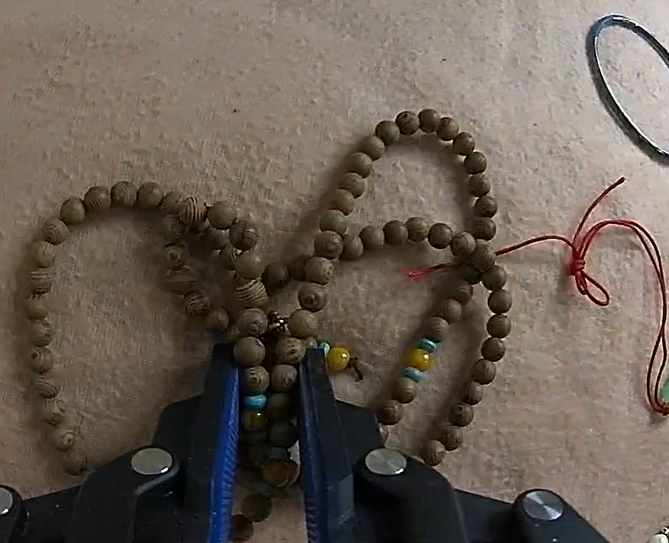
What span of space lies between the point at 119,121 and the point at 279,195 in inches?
1.85

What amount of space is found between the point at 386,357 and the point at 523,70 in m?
0.110

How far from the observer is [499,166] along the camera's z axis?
150 mm

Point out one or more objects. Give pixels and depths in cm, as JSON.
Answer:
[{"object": "tan cloth worktop", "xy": [12, 40], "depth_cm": 11.7}, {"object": "wooden bead mala", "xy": [263, 282], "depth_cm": 12.4}]

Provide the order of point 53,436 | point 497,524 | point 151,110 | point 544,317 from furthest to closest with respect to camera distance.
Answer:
point 544,317 > point 151,110 > point 53,436 > point 497,524

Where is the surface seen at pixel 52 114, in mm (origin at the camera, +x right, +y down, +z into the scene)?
(-75, -41, 118)

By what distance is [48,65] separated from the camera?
119 mm

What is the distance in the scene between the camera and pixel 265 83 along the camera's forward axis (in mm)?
135

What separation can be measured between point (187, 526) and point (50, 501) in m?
0.023

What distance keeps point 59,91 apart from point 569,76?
0.567 ft

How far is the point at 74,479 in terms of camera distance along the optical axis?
0.105 m

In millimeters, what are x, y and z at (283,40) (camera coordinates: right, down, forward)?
(-14, -67, 139)

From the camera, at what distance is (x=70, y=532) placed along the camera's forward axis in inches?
2.28

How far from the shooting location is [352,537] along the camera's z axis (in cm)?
7.0

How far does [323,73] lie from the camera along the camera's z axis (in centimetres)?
14.0

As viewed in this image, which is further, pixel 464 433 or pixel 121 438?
pixel 464 433

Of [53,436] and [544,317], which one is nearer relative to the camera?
[53,436]

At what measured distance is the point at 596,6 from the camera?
0.185 m
